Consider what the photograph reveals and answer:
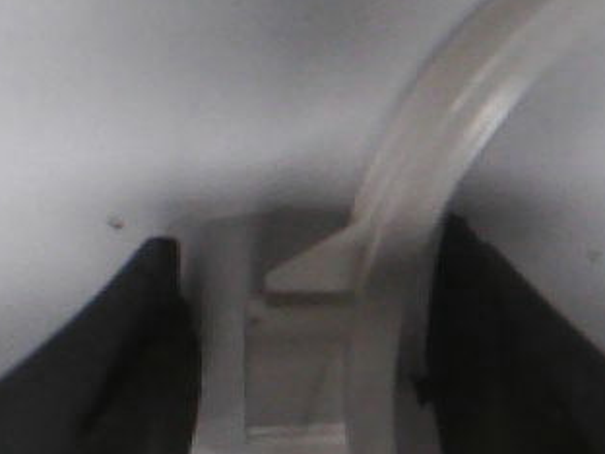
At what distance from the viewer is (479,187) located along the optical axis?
0.427 ft

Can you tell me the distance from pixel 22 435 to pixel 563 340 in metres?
0.05

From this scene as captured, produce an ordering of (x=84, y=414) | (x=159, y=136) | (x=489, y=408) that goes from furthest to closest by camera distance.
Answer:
(x=159, y=136), (x=489, y=408), (x=84, y=414)

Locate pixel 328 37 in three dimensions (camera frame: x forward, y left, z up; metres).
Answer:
(0.122, -0.003, 0.025)

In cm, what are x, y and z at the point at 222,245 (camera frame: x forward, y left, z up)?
(13.0, 1.1, -0.2)

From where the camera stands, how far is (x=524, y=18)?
11.7 cm

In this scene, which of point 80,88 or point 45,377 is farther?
point 80,88

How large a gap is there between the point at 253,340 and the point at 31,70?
44 millimetres

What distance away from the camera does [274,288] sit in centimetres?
12.6

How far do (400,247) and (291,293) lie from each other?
0.051ft

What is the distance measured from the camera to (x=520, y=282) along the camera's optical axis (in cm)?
10.9

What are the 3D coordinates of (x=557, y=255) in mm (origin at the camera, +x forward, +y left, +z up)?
(134, -36, -4)

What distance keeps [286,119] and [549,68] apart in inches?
1.42

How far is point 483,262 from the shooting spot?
0.372ft

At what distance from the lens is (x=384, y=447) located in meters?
0.13

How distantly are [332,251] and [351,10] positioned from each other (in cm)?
3.1

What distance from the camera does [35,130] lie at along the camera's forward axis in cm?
12.3

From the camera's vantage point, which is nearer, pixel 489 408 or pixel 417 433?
pixel 489 408

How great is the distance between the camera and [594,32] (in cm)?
12.4

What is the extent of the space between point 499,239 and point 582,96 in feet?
0.07

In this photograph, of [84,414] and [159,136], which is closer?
[84,414]

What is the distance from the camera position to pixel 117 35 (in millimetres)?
121

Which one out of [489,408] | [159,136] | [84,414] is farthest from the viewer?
[159,136]
